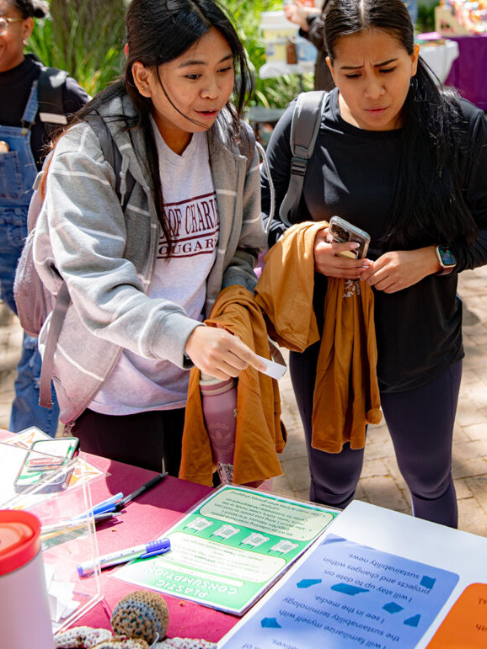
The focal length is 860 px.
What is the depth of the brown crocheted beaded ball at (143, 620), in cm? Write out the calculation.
Opposite edges: (110, 618), (169, 618)
Real size across the line of sight ≈ 8.6 cm
Size in the image = 169 - 110 = 59 px
Distance from the camera = focal length × real size / size in the image = 860 × 8.6 / 59 = 125.4 cm
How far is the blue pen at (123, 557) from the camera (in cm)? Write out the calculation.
Opposite edges: (77, 571), (170, 543)
Real size across the line of sight ≈ 16.8 cm
Size in the image = √((170 - 77)² + (571 - 543)²) = 97 px
Distance from the camera = focal length × real size / size in the image = 860 × 16.8 / 97 = 148.9 cm
